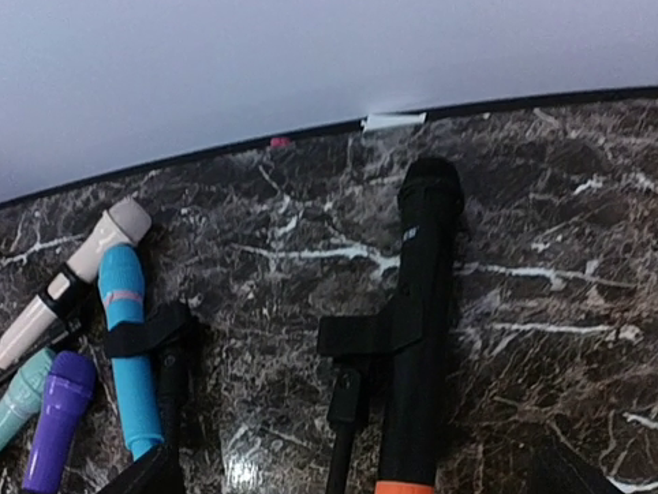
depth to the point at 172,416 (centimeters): 31.6
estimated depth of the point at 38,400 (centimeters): 37.5
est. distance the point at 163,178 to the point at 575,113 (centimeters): 43.5
